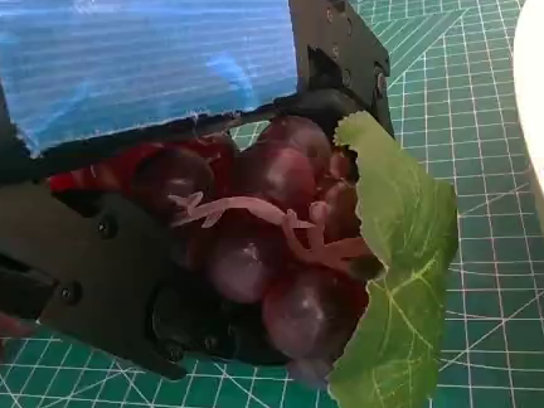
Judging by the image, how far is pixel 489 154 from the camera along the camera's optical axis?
7.02 inches

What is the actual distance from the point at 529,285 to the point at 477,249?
19mm

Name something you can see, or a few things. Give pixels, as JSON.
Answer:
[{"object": "green leaf", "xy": [397, 275]}]

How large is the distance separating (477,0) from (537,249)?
192mm

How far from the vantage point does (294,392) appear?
13.2 centimetres

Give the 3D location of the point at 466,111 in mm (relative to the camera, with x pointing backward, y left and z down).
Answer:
(-201, -81, -39)

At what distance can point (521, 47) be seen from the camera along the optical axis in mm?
116

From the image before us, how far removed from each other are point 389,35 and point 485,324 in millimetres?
191

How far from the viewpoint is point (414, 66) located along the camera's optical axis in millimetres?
240

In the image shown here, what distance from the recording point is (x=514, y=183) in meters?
0.16

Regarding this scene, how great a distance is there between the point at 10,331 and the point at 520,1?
0.29 m

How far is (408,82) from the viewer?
0.23 meters

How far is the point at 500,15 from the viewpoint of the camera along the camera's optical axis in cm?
25.5

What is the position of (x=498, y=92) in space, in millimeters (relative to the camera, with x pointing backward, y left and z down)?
(-205, -97, -48)

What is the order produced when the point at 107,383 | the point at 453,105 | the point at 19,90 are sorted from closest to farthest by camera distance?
the point at 19,90 → the point at 107,383 → the point at 453,105

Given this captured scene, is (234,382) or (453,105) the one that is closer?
(234,382)

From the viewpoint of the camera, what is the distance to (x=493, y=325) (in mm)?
129

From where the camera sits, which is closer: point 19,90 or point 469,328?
point 19,90
